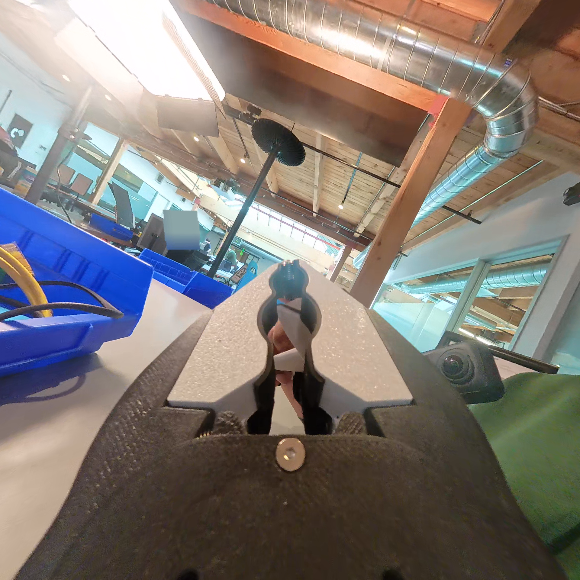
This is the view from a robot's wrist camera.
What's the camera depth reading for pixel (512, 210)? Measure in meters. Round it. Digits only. 2.7
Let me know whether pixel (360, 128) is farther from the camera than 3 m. No.
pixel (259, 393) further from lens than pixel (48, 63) No.
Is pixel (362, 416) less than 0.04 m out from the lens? No.
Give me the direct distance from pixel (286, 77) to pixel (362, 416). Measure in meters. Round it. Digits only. 2.9
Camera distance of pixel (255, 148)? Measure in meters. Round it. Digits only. 5.0
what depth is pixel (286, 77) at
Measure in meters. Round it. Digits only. 2.2
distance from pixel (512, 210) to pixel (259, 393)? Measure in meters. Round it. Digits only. 3.7
